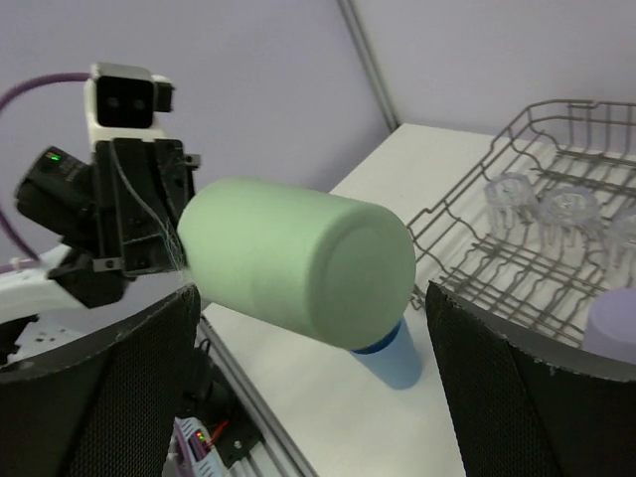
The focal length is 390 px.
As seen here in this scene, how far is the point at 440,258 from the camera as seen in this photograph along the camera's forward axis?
26.24 inches

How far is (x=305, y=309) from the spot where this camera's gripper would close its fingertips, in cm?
2.5

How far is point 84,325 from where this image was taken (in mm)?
794

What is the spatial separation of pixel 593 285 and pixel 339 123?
670mm

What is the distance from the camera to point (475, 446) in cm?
10.3

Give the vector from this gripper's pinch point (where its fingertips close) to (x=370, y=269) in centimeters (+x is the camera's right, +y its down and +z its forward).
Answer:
(2.8, -0.6, 4.0)

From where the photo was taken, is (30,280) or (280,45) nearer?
(30,280)

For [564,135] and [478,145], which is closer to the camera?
[564,135]

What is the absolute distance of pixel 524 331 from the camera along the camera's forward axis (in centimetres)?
9.6

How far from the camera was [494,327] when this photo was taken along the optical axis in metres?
0.099

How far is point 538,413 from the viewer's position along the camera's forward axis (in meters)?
0.074

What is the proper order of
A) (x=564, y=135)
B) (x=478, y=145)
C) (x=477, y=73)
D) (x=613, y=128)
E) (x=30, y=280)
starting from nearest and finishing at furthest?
(x=30, y=280)
(x=613, y=128)
(x=564, y=135)
(x=477, y=73)
(x=478, y=145)

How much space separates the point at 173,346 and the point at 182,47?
2.476 ft

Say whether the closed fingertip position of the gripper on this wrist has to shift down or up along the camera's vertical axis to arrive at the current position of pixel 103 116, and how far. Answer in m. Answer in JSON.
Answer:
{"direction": "up", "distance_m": 0.111}

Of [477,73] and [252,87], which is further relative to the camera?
[252,87]

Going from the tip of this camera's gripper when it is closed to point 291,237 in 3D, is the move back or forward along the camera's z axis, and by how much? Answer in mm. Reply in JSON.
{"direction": "forward", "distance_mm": 31}

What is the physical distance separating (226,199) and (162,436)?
0.438ft

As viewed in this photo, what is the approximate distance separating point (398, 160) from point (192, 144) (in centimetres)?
46.9

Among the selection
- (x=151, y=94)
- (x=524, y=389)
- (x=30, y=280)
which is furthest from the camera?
(x=30, y=280)

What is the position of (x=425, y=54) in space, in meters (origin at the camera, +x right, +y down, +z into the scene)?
(0.234, -0.395, 0.822)

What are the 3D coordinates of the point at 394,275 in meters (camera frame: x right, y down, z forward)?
(0.040, 0.019, 0.201)

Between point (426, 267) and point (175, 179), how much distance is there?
1.622 ft

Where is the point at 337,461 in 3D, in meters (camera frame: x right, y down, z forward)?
(0.028, 0.298, 0.517)

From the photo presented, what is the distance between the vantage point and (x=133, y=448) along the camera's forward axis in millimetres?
95

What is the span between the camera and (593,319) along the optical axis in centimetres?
36.1

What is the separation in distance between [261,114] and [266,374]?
21.52 inches

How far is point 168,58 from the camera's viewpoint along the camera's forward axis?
721 millimetres
